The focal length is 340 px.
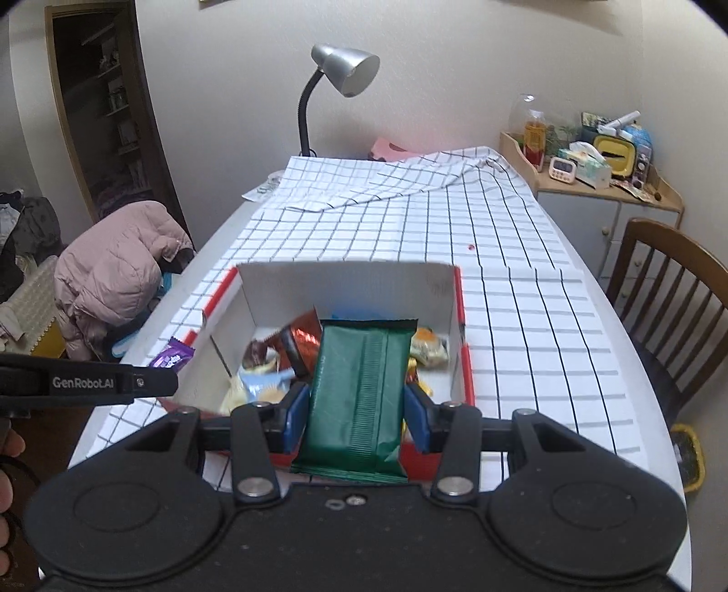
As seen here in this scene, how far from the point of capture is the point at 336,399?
13.9 centimetres

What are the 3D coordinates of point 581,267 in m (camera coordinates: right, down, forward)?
(0.405, -0.076, 0.516)

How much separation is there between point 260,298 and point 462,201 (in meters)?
0.542

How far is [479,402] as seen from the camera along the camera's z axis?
0.353 m

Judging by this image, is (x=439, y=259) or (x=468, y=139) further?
(x=468, y=139)

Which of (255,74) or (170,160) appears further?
(170,160)

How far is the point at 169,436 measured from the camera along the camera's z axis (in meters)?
0.078

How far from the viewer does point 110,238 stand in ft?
2.931

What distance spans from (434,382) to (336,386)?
0.862 ft

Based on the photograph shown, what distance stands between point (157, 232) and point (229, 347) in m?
0.875

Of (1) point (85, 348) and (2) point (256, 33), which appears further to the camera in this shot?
(1) point (85, 348)

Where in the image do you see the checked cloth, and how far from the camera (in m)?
(523, 282), 0.501 m

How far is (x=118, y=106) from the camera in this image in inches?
78.76

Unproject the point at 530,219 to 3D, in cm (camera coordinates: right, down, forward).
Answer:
(38.1, -19.9, 66.0)

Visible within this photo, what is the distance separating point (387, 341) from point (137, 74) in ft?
9.687

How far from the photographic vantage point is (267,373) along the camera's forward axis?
0.361 meters

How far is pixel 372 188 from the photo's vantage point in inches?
32.22

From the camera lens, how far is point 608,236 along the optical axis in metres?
0.790
